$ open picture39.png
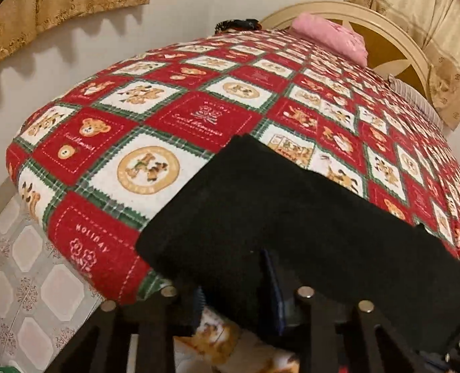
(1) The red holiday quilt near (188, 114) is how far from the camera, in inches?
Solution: 8.5 inches
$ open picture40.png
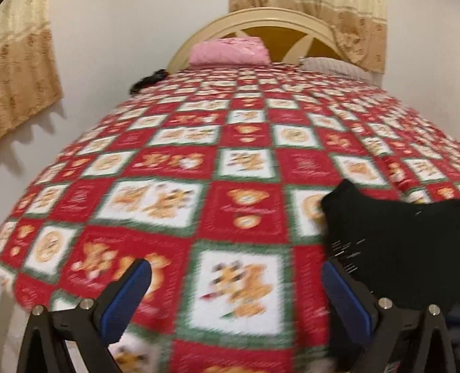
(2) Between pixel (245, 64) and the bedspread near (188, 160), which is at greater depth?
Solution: Pixel (245, 64)
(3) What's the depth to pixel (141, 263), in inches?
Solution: 3.9 inches
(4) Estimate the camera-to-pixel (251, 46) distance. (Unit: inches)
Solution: 49.6 inches
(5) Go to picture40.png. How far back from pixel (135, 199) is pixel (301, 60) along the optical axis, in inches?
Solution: 47.2 inches
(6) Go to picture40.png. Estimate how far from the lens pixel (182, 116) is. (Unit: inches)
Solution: 19.5 inches
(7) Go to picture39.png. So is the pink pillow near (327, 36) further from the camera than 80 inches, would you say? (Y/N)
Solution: N
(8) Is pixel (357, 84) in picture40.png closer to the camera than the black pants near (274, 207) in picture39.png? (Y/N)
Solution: N
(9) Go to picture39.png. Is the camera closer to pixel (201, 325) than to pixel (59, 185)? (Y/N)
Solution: Y
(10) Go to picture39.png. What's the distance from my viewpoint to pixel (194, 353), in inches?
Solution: 3.8 inches
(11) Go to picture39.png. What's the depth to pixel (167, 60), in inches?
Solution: 13.2 inches
